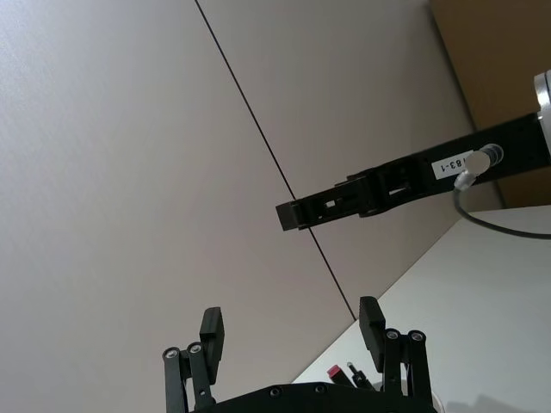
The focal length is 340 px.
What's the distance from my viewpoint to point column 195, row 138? 52.8 cm
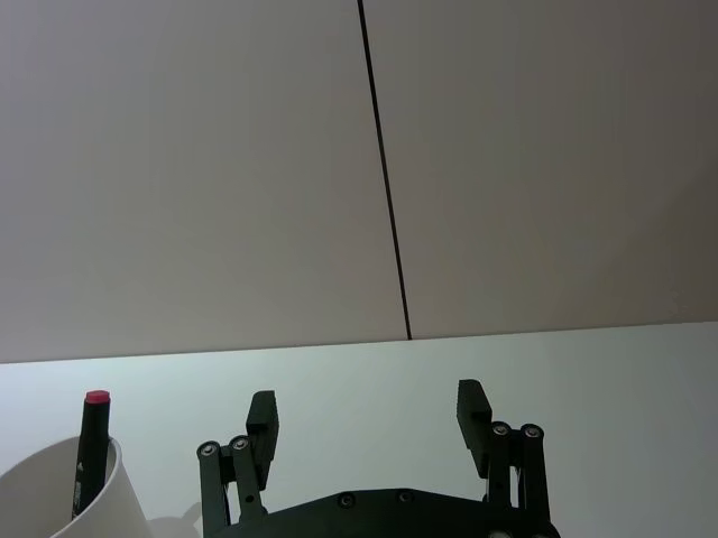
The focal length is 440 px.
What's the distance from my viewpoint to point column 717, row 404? 40.0 cm
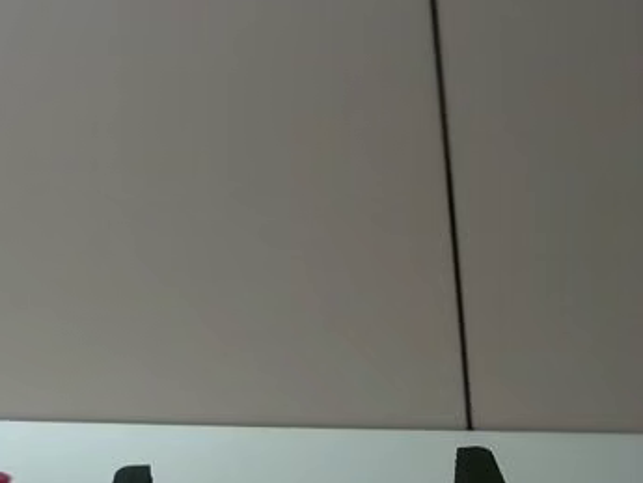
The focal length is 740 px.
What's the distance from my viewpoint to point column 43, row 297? 59.3 cm
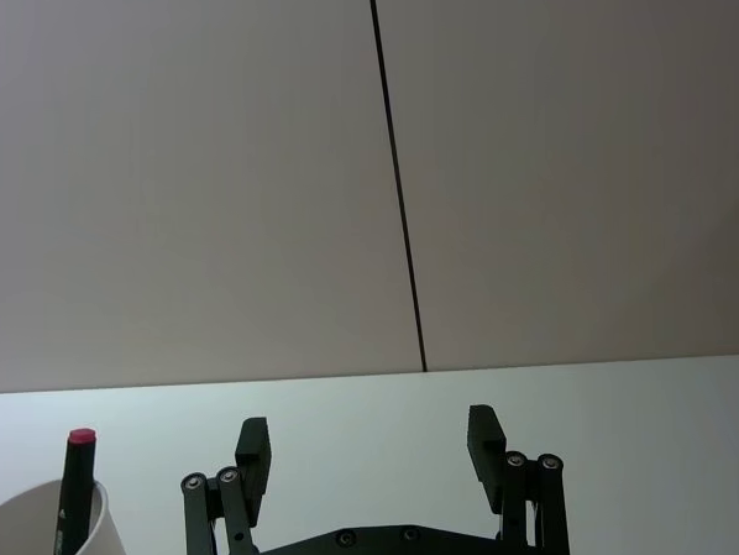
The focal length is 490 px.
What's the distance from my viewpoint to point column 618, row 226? 44.6 cm
